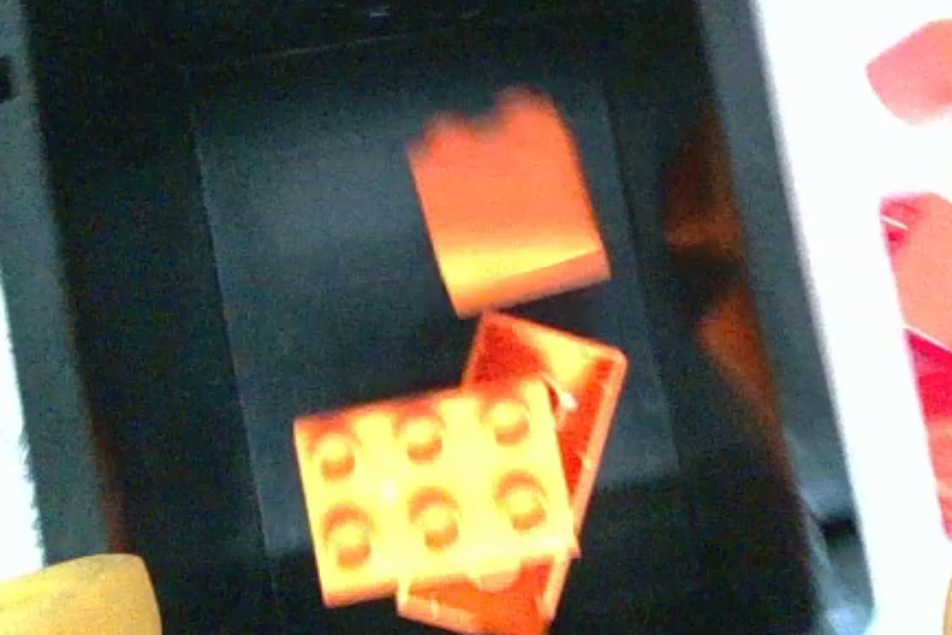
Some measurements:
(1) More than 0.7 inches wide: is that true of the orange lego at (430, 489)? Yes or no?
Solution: yes
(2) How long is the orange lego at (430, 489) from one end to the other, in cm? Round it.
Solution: Looks like 5 centimetres.
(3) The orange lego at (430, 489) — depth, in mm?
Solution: Approximately 159 millimetres.
